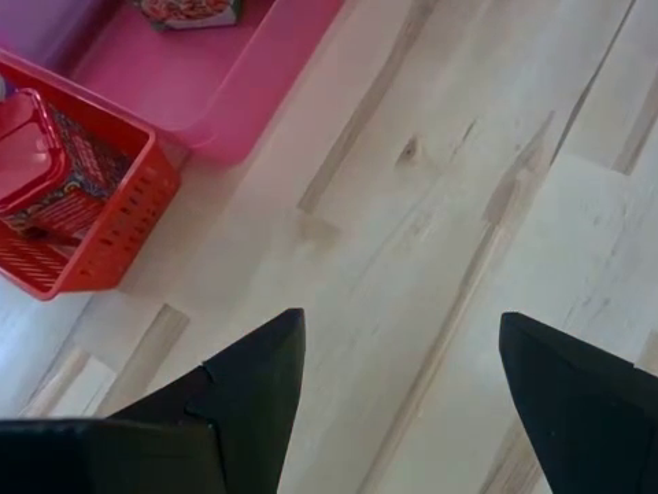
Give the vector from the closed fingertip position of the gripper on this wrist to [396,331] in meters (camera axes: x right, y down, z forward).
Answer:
(0.022, 0.030, 0.152)

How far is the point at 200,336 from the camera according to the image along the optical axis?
286mm

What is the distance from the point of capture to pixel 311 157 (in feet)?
0.99

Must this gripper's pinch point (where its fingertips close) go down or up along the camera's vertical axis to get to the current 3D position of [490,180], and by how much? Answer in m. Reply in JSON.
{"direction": "up", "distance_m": 0.062}

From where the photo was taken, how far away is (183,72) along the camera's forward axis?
1.131ft

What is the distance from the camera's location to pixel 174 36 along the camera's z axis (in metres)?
0.36

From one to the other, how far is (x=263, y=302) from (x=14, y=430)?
24.7 centimetres

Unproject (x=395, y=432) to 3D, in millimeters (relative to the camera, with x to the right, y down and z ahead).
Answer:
(38, 104, 245)

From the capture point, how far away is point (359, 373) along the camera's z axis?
10.17 inches

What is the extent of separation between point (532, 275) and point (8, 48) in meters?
0.38

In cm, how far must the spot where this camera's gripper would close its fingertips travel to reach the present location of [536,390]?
3.4

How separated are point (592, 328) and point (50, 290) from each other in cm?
30.4

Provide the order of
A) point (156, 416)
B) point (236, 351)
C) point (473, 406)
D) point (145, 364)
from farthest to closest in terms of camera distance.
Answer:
point (145, 364), point (473, 406), point (236, 351), point (156, 416)

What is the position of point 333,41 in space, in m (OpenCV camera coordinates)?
(0.004, -0.149, 0.324)

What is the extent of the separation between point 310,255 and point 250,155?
86 millimetres

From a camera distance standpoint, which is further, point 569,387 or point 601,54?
point 601,54

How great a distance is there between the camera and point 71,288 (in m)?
0.26

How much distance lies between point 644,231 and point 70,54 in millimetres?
430

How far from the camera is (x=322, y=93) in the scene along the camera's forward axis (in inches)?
12.37

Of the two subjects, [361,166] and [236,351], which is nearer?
[236,351]

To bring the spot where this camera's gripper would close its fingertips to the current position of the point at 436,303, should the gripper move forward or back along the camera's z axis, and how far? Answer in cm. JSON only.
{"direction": "forward", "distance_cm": 15.0}

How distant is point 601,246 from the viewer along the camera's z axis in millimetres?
246

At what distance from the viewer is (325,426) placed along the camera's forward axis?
0.836 ft

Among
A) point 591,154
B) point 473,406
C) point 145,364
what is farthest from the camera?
point 145,364

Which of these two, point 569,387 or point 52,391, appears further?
point 52,391

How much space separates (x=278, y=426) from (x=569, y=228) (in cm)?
23.0

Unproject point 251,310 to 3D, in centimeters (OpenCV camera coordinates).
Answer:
(-4.8, 4.0, 28.3)
